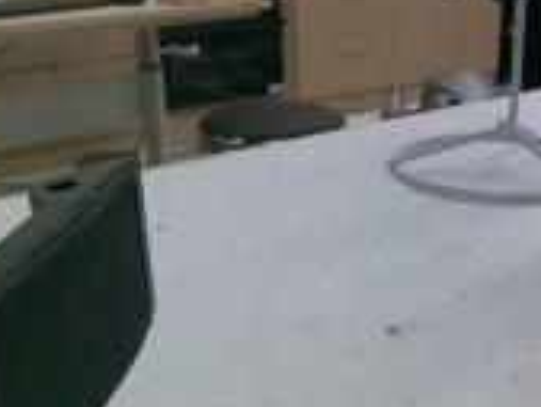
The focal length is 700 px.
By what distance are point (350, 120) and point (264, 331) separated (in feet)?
9.402

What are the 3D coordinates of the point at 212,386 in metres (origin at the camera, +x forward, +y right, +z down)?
(0.240, -0.018, 0.060)

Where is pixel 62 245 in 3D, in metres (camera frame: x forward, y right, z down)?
(0.079, -0.022, 0.004)

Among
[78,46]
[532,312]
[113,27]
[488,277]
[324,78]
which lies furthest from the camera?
[324,78]

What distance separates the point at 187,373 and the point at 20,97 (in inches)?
69.27

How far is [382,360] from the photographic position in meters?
0.244

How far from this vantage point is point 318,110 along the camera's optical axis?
5.184ft

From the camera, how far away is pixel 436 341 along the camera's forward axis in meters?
0.252

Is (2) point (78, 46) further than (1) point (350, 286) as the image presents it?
Yes

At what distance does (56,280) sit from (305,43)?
306.3cm

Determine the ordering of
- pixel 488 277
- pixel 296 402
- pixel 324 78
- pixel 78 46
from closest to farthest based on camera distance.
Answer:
pixel 296 402 → pixel 488 277 → pixel 78 46 → pixel 324 78

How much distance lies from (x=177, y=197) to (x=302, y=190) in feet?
0.235

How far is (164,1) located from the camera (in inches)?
67.99

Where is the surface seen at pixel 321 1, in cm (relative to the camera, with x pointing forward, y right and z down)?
(301.4, 22.5, -88.7)

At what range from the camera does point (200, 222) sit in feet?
1.236

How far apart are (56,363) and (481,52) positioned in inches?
147.15

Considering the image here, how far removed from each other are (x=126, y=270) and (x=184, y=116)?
9.326 ft

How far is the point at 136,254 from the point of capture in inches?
3.88

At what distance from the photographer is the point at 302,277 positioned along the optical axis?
1.010 feet

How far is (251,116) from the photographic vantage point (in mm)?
1528

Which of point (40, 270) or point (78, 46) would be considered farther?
point (78, 46)

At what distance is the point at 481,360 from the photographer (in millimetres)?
238

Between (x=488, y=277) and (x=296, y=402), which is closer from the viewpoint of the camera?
(x=296, y=402)
